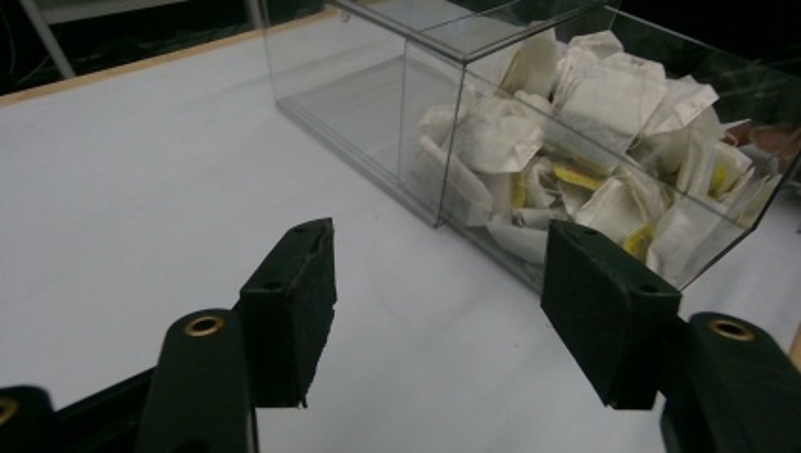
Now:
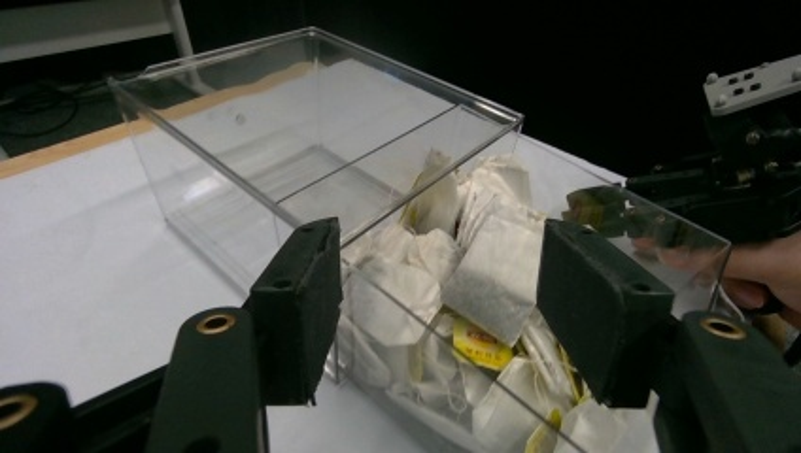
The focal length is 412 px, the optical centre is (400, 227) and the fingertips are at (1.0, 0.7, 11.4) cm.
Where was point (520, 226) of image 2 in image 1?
[623, 72]
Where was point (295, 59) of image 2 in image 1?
out of view
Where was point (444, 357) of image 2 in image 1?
[546, 183]
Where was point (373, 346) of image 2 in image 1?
[479, 176]
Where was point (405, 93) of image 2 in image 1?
out of view
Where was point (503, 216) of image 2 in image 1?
[606, 64]
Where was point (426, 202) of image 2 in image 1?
[521, 77]
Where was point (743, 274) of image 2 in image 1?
out of view
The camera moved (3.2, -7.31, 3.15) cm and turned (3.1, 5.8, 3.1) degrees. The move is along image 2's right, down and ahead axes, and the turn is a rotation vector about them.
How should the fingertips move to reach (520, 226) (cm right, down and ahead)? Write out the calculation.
Same point in image 1: (623, 72)
Lens distortion: small
Corrected for the turn = (623, 72) rotated by (-3.1, -5.8, -3.1) degrees = (561, 93)
Parallax in y = 93 - 226 = -133 px
Pixels from centre = 93 - 227 = -134 px
Depth = (focal length · move down - pixels from centre · move ahead) / parallax = (412 · (-7.31) - (-134) · 3.15) / (-133) = (-3011.72 - (-422.1)) / (-133) = -2589.62 / (-133) = 19.5 cm
Right of the camera = (x - centre x) · depth / focal length = (520 - 400) · 19.5 / 412 = 5.7 cm
Down from the camera = (y - centre y) · depth / focal length = (226 - 227) · 19.5 / 412 = 0.0 cm
From the fingertips = (right, down, depth) - fingertips = (5.7, 0.0, 19.5) - (1.0, 0.7, 11.4) = (4.7, -0.7, 8.1) cm
Between the fingers? no
